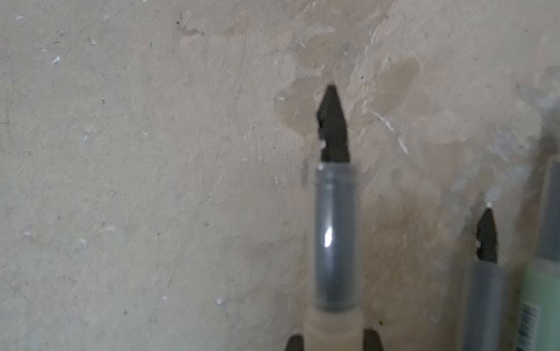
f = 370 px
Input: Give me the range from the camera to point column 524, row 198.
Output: Approx. 0.103 meters
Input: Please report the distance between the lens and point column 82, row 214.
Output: Approx. 0.137 meters
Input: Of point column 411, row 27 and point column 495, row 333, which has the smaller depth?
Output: Point column 495, row 333
